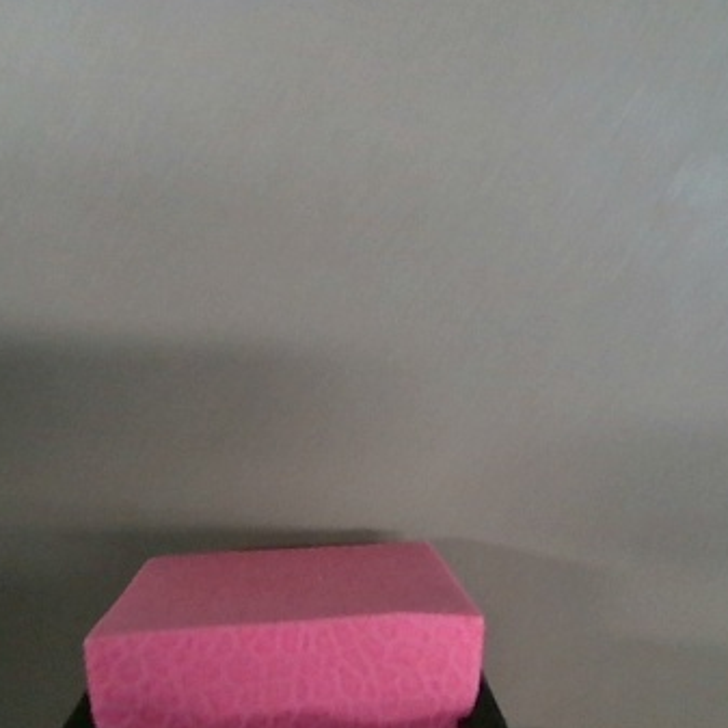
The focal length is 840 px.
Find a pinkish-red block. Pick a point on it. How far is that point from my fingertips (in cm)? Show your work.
Where the fingertips would meet: pixel (295, 677), depth ≈ 16.4 cm
Pinkish-red block: pixel (281, 692), depth ≈ 12.2 cm
Ahead = object depth - fingertip depth = 12.2 - 16.4 = -4.2 cm
Right of the fingertips ≈ 0.1 cm
Down from the fingertips ≈ -1.3 cm
Straight-line distance = √(ahead² + right² + down²) = √((-4.2)² + 0.1² + (-1.3)²) = 4.4 cm
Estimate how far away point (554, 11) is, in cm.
18.7
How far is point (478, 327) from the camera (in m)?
0.20
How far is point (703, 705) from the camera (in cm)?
20.2
